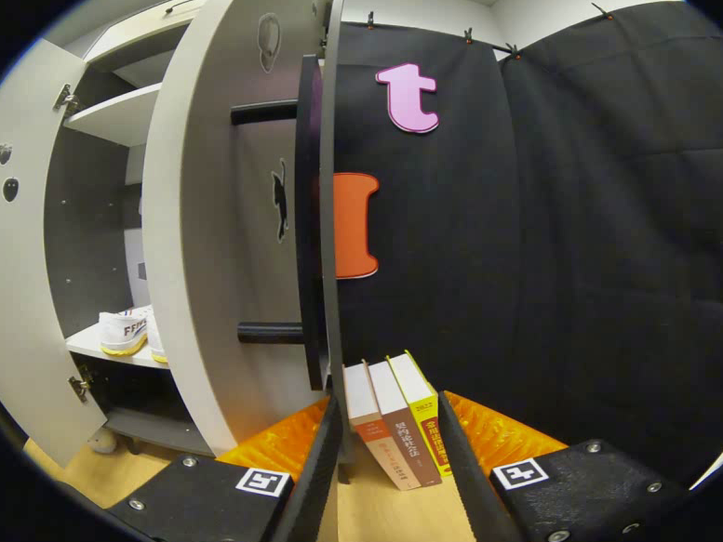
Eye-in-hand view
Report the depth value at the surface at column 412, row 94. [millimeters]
746 millimeters

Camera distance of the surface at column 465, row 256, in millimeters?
820 millimeters

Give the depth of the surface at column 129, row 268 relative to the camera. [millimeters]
516 millimeters

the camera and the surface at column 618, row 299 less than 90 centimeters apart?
yes

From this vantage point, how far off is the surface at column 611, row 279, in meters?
0.594 meters

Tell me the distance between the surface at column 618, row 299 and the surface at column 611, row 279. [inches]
2.7 inches

